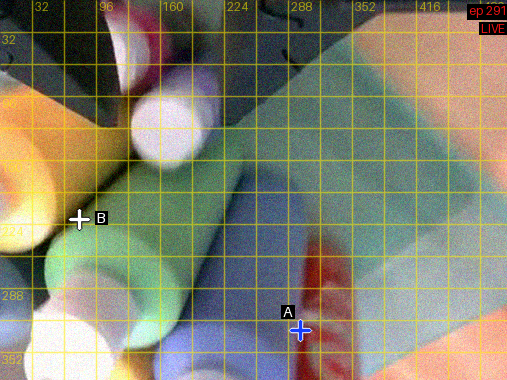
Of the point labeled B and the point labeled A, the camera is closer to the point labeled B.
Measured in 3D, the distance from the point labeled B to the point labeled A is 0.112 m.
